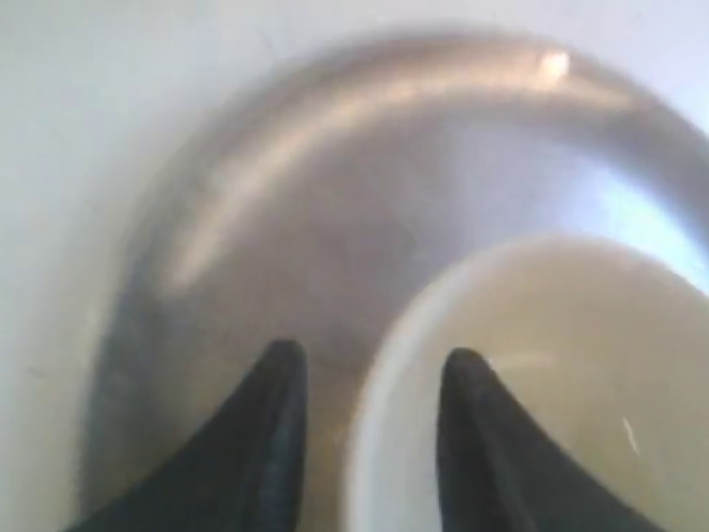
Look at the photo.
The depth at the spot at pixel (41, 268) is 0.175 m.
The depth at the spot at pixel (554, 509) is 0.074 m.
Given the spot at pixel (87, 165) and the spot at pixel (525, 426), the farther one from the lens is the spot at pixel (87, 165).
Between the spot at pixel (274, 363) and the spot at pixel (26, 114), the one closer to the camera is the spot at pixel (274, 363).
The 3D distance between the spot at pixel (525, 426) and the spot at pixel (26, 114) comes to 0.152 m.
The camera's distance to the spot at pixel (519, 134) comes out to 0.217 m.
